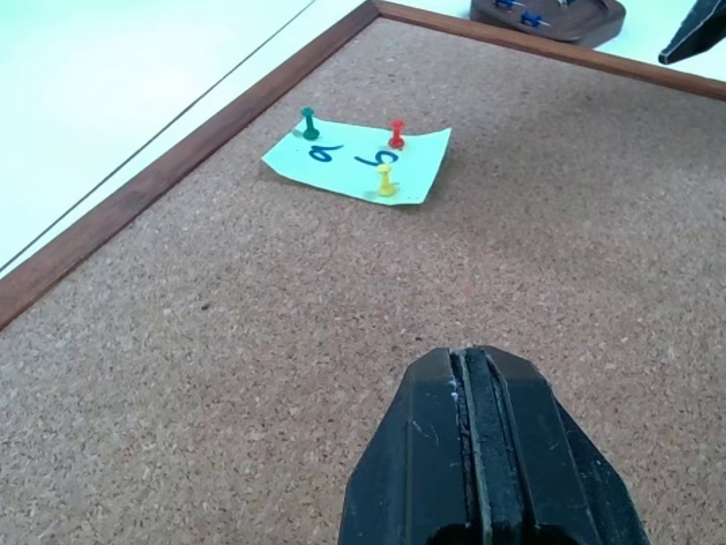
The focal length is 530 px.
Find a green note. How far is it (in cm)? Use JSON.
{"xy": [339, 161], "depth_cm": 24.8}
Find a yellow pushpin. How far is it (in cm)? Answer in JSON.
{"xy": [386, 188], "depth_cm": 23.5}
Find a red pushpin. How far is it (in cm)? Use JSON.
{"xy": [396, 143], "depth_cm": 25.7}
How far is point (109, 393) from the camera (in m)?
0.17
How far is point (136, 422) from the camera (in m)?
0.16
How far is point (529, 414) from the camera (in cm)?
7.1
